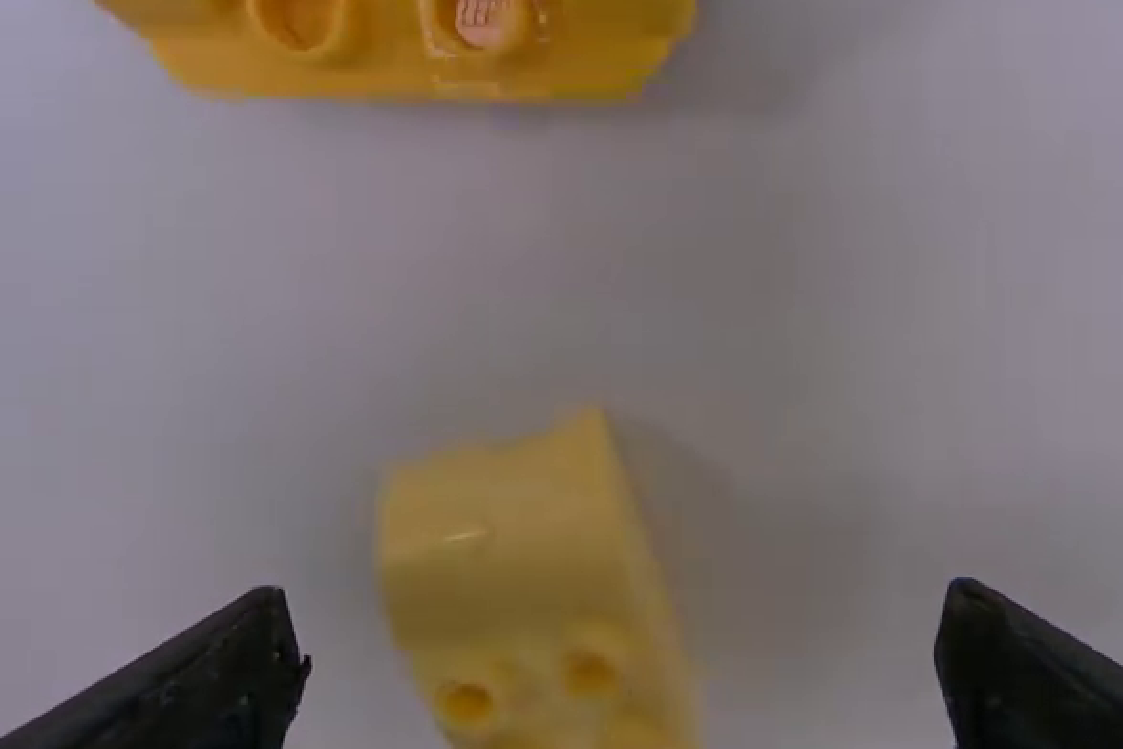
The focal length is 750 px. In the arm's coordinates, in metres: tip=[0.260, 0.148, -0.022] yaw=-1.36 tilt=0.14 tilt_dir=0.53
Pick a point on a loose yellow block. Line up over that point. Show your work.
Loose yellow block: pixel (518, 555)
Where the gripper would land: (619, 627)
Offset right in the image ≈ -0.011 m
Offset up in the image ≈ 0.014 m
Image right, in the arm's axes = (cos(yaw), sin(yaw)) = (cos(-1.36), sin(-1.36)) = (0.209, -0.978)
Image up, in the arm's axes = (-sin(yaw), cos(yaw)) = (0.978, 0.209)
Move = offset right * image right + offset up * image up = -0.011 * (0.209, -0.978) + 0.014 * (0.978, 0.209) = (0.011, 0.014) m
Target = tip + move = (0.260, 0.148) + (0.011, 0.014) = (0.271, 0.162) m
Length of the move = sqrt(0.011^2 + 0.014^2) = 0.018 m
Lined up already (within 0.02 m)? 0.018 < 0.02, so yes
